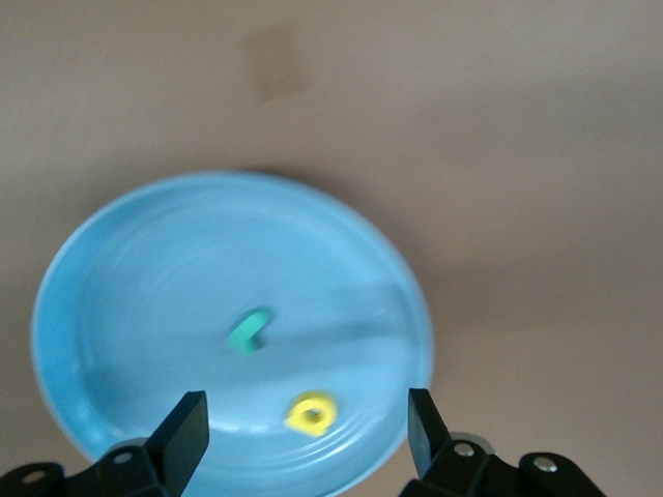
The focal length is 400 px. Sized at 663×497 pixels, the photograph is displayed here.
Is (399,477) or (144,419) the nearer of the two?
(144,419)

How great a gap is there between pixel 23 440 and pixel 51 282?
12.7cm

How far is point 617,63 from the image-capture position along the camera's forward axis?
188 millimetres

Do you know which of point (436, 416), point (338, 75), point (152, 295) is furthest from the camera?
point (152, 295)

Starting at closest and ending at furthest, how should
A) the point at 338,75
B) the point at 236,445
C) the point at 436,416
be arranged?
the point at 436,416 → the point at 338,75 → the point at 236,445

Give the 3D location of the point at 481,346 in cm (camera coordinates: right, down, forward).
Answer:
(8.5, 5.4, 23.1)

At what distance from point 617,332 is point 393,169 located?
0.541 ft

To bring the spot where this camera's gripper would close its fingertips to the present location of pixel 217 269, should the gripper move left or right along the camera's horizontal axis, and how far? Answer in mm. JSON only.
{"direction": "left", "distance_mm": 51}

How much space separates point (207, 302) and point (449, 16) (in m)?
0.182

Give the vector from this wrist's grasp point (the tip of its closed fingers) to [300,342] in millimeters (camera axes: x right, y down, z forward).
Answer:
(-8, -13, 58)

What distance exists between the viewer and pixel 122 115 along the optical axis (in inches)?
7.42

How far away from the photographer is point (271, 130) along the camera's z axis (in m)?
0.193

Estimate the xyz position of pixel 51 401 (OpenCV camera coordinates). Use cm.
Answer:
(-14.5, 7.6, 20.3)

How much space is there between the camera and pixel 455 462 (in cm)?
10.3

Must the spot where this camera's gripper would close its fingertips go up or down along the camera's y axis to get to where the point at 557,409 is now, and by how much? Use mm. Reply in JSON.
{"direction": "down", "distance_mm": 35}

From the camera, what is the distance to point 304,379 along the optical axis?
0.229m

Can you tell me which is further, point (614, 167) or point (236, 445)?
point (236, 445)

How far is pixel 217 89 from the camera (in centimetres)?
18.6

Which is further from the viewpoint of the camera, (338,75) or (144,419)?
(144,419)

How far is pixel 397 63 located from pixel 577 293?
0.519 ft

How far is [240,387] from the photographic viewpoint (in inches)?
9.06

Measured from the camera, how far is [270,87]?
187mm

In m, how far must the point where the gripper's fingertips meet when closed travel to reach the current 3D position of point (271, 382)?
0.071

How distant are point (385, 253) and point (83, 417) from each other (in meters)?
0.185

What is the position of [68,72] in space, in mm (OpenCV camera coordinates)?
(-122, -83, 182)

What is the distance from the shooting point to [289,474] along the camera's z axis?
240 mm

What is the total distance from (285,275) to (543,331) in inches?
5.94
